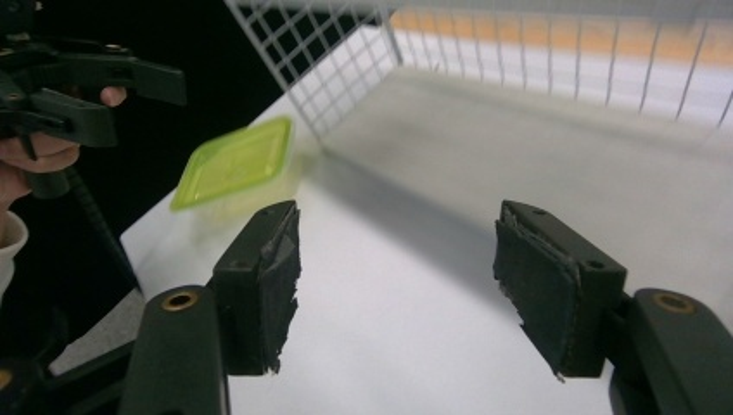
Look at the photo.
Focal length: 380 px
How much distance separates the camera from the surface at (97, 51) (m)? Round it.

roughly 0.28 m

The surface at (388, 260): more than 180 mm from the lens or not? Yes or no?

yes

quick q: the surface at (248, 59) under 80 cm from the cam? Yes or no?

no

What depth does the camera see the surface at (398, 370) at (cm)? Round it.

roughly 27 cm

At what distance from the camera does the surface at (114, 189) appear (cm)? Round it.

roughly 106 cm

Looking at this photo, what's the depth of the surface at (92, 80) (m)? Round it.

roughly 0.27 m

